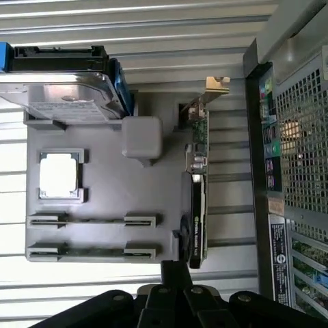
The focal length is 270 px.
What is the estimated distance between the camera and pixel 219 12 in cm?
34.7

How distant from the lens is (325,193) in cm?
20.9

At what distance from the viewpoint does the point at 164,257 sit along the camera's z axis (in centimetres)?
31.8

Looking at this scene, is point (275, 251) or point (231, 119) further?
point (231, 119)

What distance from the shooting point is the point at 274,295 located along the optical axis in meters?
0.312

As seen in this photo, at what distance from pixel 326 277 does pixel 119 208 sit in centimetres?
21.4

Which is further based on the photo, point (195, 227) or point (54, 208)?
point (54, 208)

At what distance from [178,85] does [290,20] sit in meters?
0.148

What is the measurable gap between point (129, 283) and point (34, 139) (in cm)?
21.3

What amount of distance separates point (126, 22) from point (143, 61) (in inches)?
2.23

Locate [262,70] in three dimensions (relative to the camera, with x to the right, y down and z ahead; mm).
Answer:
(109, -104, 303)

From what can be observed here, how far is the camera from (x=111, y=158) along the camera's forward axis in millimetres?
324

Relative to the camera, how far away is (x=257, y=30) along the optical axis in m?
0.345

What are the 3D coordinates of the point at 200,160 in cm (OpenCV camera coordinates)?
(3.5, -0.3, 26.0)

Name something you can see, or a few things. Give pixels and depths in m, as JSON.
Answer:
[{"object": "hard drive", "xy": [50, 89], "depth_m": 0.197}]

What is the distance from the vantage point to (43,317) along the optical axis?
1.056ft

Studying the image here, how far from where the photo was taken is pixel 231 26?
0.346 m
